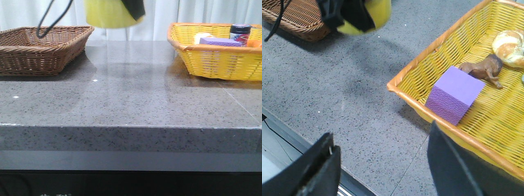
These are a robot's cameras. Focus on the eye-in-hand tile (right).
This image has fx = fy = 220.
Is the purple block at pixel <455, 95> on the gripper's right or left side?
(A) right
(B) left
A

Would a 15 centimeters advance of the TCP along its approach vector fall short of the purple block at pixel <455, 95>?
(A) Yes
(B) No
A

